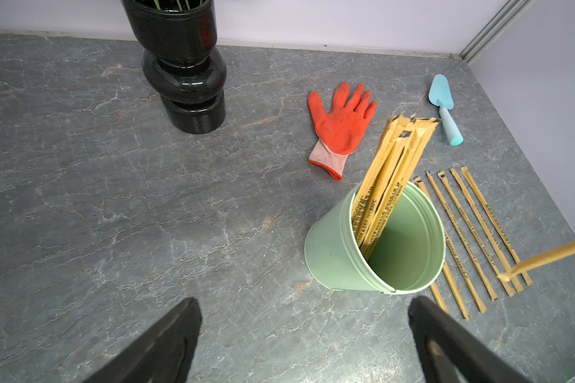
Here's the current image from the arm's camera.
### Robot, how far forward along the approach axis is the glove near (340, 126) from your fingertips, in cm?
Estimated 36.9 cm.

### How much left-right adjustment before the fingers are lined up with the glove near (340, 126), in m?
Roughly 0.078 m right.

